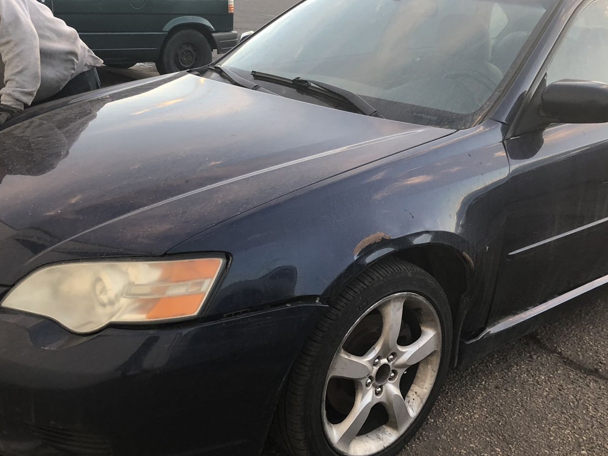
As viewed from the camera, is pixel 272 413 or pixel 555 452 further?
pixel 555 452

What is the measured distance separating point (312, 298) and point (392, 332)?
1.40ft

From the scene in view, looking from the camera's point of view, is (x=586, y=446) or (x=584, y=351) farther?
(x=584, y=351)

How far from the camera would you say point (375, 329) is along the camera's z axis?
2255 millimetres

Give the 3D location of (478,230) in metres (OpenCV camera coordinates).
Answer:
(0.58, 0.01, 2.36)

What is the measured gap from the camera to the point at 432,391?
246 cm

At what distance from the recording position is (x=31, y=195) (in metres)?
2.12

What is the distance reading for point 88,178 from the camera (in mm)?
2184

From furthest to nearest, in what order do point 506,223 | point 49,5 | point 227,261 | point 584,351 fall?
point 49,5, point 584,351, point 506,223, point 227,261

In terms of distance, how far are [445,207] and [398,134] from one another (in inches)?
13.3

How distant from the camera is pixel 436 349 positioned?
2427 millimetres

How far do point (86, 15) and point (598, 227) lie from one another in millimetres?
5930

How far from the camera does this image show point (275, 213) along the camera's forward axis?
6.41 ft

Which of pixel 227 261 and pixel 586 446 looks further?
pixel 586 446

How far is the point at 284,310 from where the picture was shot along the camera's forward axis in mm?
1911

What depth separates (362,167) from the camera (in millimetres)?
2182

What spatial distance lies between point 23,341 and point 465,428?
156 centimetres

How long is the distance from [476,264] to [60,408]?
1.37m

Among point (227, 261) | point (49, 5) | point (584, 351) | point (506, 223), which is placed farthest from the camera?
point (49, 5)

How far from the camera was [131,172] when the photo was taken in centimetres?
220

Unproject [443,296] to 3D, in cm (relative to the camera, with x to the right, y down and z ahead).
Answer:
(46, 23, 237)

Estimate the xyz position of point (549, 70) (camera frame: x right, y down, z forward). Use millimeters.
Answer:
(926, -595, 2651)

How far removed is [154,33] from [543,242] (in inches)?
240
